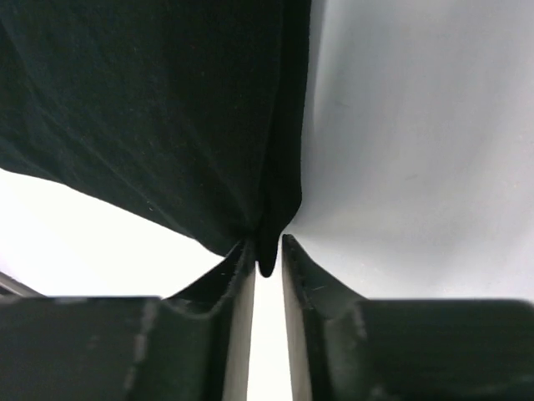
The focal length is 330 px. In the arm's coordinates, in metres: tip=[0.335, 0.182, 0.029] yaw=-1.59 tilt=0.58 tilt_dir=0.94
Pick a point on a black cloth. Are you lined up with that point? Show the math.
Black cloth: pixel (160, 108)
Where the gripper would land: (266, 235)
Error right in the image ≈ -0.044 m
Error up in the image ≈ 0.054 m
Image right, in the arm's axes = (cos(yaw), sin(yaw)) = (cos(-1.59), sin(-1.59)) = (-0.019, -1.000)
Image up, in the arm's axes = (-sin(yaw), cos(yaw)) = (1.000, -0.019)
Move = error right * image right + error up * image up = -0.044 * (-0.019, -1.000) + 0.054 * (1.000, -0.019) = (0.055, 0.043) m
New position = tip + move = (0.335, 0.182) + (0.055, 0.043) = (0.390, 0.225) m
Distance to move = sqrt(0.055^2 + 0.043^2) = 0.070 m
Lined up (within 0.02 m)? 0.070 >= 0.02, so no
